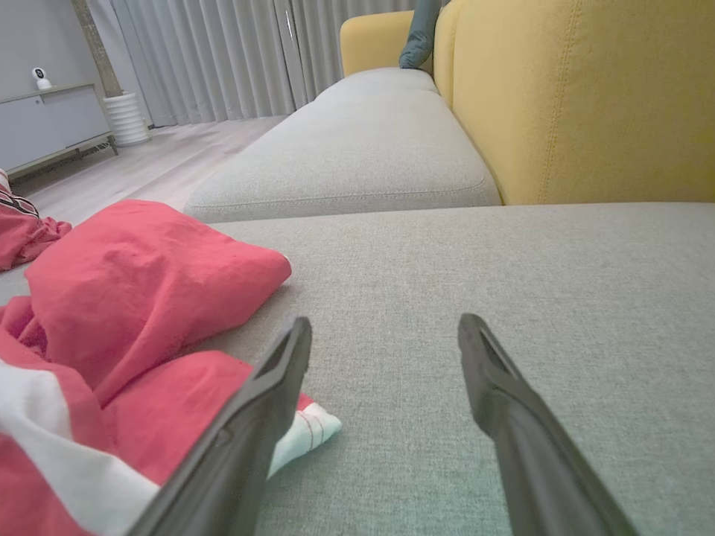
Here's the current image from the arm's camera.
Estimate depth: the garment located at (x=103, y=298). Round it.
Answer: 0.19 m
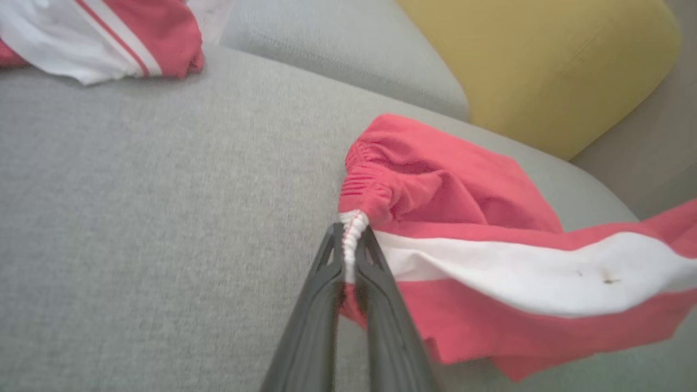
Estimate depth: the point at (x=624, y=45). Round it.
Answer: 0.47 m
